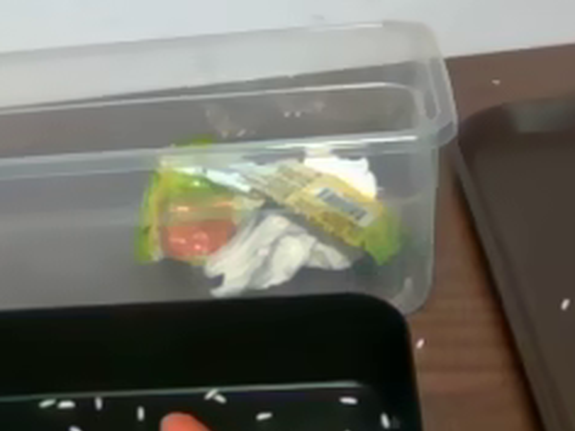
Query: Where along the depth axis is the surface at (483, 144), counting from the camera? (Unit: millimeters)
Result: approximately 491 millimeters
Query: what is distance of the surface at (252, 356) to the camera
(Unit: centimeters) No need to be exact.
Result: approximately 33 centimeters
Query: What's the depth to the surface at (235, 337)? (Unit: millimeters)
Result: approximately 330 millimeters
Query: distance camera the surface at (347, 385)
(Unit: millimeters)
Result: approximately 331 millimeters
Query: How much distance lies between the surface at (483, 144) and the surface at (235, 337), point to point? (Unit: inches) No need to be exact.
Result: approximately 9 inches
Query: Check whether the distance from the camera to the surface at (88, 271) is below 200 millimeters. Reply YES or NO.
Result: NO
